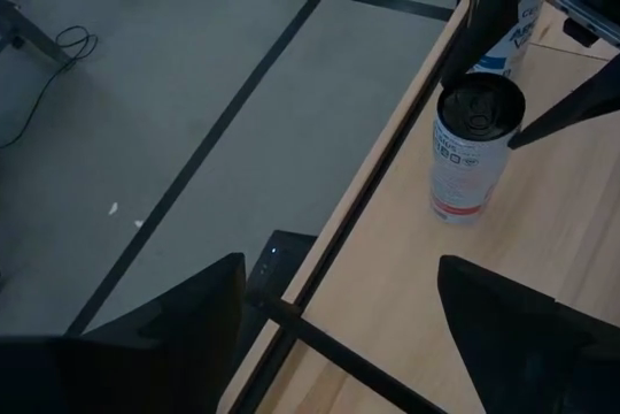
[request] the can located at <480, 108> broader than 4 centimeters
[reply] yes
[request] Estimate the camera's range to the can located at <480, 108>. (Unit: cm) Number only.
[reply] 24.2
